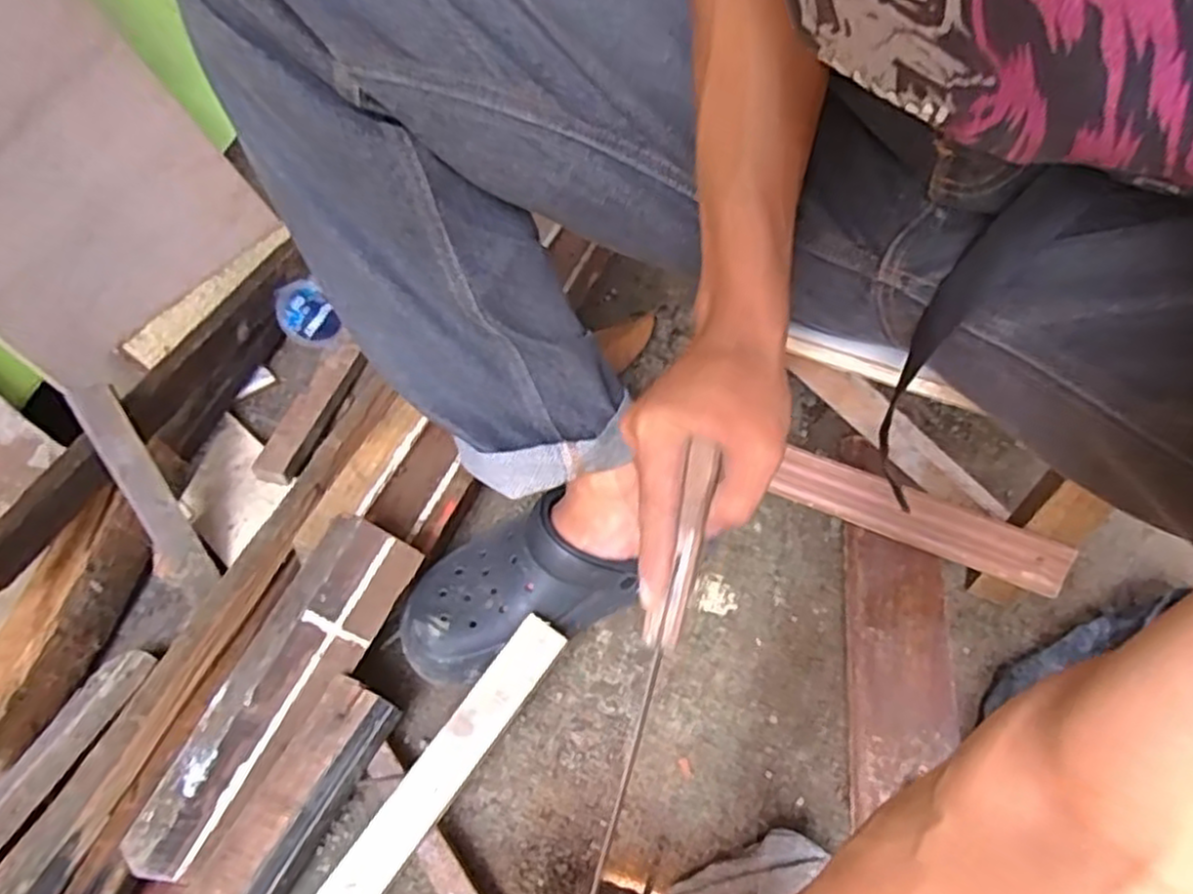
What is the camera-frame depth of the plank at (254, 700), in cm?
52.6
